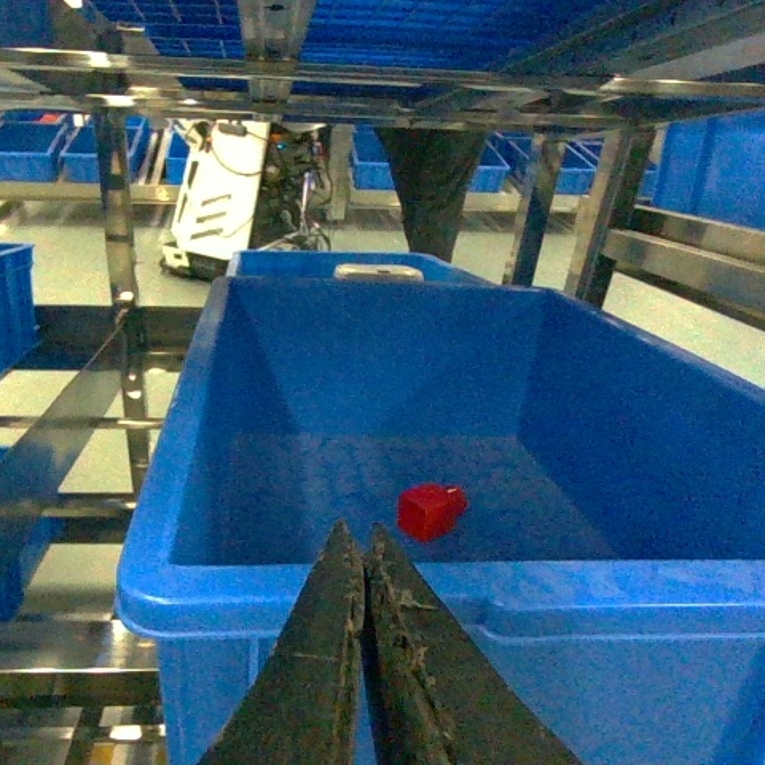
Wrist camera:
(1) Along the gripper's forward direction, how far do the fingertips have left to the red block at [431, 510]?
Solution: 32 centimetres
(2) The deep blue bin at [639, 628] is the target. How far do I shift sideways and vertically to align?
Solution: 10 centimetres right / 9 centimetres down
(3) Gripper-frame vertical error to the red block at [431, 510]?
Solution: 26 centimetres down
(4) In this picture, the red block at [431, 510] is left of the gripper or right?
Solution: right
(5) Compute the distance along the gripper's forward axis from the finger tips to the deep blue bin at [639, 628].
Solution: 6 centimetres
